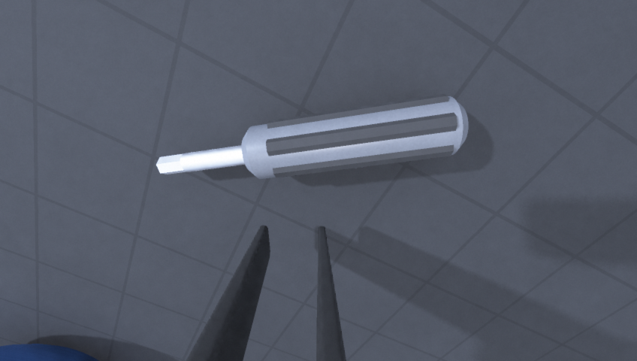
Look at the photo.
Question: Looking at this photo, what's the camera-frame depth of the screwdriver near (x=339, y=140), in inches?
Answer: Approximately 2.8in.

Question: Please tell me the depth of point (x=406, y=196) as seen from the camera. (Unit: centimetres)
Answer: Approximately 10.1cm.

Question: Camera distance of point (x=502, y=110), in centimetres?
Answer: Approximately 8.5cm.

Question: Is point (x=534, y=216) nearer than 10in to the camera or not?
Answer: Yes.

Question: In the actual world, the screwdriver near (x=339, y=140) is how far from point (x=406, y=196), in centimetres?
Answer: Approximately 4.7cm.

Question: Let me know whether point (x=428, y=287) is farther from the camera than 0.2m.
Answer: No.

